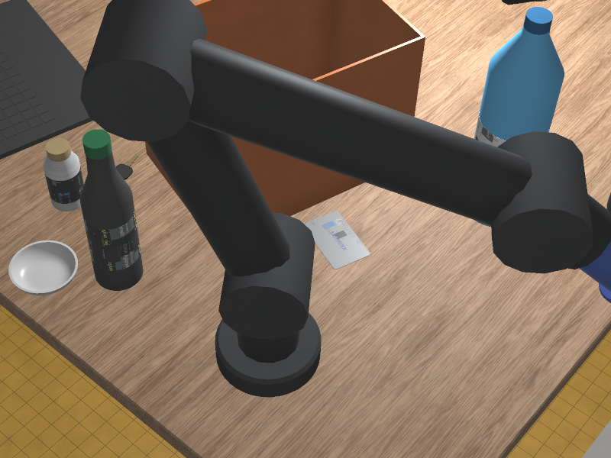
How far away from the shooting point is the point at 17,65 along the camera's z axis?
1.56 metres

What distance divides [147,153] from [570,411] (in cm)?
120.1

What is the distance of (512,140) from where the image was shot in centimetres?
102.7

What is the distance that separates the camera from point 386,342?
126.4 centimetres

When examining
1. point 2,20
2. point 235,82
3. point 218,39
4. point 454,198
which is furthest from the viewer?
point 2,20

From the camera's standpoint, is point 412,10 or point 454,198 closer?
point 454,198

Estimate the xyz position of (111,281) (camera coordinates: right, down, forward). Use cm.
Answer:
(-23.6, 6.4, 129.0)

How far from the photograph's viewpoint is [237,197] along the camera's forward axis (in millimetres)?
1011

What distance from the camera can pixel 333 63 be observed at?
1.53 meters

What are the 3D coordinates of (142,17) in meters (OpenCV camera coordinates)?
(-0.138, -0.179, 0.894)

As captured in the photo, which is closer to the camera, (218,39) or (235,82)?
(235,82)

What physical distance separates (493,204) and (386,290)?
35.8cm

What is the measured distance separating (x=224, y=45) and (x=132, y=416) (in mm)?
1049

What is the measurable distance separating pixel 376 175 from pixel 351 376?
34.9 cm

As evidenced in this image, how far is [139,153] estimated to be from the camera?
4.793ft

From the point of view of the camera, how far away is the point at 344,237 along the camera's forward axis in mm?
1369

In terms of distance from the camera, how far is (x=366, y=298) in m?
1.31
